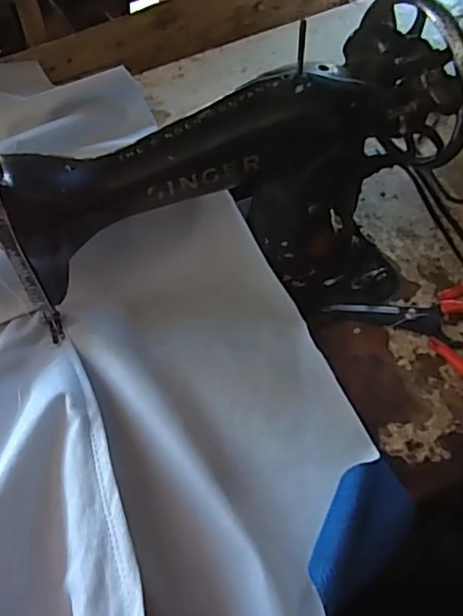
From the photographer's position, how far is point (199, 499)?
1.348 ft

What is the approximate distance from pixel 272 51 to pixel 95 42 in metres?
0.267

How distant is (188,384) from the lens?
47.1cm

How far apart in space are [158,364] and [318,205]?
18.0 cm

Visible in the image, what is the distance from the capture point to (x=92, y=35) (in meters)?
0.799

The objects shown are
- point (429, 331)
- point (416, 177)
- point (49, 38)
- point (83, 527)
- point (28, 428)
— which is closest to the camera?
point (83, 527)

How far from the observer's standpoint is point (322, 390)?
0.463 meters

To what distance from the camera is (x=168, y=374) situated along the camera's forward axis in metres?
0.475

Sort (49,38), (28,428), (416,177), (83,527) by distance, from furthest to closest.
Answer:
(49,38)
(416,177)
(28,428)
(83,527)

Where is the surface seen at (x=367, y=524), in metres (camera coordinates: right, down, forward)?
(0.086, 0.139, 0.400)

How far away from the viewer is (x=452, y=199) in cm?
56.7

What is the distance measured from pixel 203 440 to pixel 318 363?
10.9 cm

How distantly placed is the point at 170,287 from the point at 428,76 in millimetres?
259

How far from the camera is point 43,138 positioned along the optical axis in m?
0.614

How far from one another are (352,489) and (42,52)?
0.686 meters

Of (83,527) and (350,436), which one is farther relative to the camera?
(350,436)

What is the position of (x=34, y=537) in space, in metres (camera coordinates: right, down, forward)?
(-0.133, 0.154, 0.391)

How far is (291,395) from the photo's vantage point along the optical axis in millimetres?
464

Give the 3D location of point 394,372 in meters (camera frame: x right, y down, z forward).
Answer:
(0.126, 0.049, 0.478)

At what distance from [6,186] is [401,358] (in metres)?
0.326

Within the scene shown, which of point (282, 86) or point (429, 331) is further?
point (429, 331)

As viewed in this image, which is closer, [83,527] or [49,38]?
[83,527]

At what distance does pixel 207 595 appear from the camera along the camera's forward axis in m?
0.381
